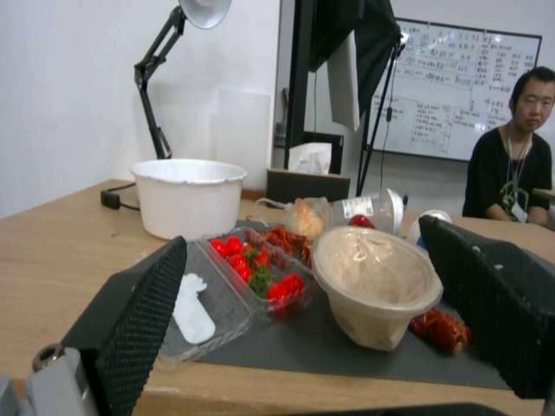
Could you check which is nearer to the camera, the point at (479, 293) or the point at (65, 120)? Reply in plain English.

The point at (479, 293) is in front.

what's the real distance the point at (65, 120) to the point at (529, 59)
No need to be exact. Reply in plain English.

My estimate is 354 centimetres.

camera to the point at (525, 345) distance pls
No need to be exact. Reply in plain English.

Approximately 7 centimetres.

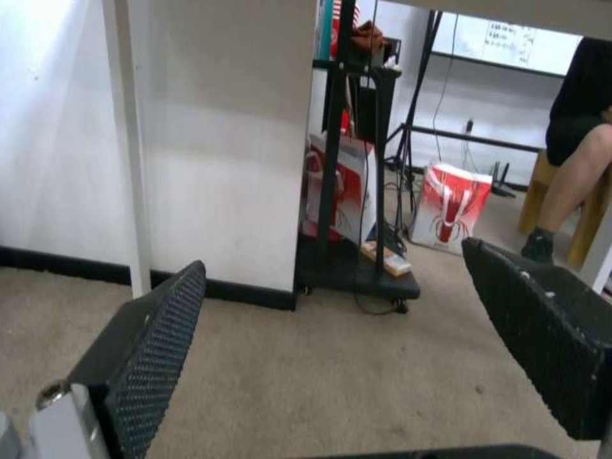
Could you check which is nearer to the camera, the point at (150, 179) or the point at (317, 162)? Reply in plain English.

The point at (150, 179) is in front.

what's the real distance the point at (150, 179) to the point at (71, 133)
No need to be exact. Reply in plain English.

My estimate is 23 centimetres.

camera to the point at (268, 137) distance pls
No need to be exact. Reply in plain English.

Approximately 82 centimetres.

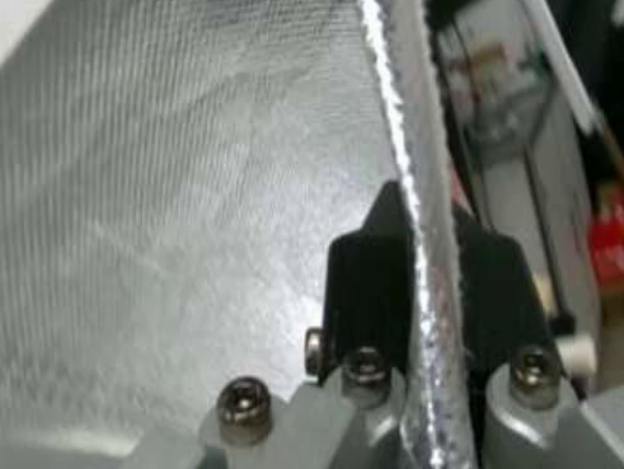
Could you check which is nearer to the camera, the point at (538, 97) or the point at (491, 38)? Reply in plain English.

The point at (538, 97) is in front.

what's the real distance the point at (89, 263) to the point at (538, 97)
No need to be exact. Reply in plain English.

My estimate is 202 centimetres.

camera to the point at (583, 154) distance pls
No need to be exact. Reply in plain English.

Approximately 252 centimetres.

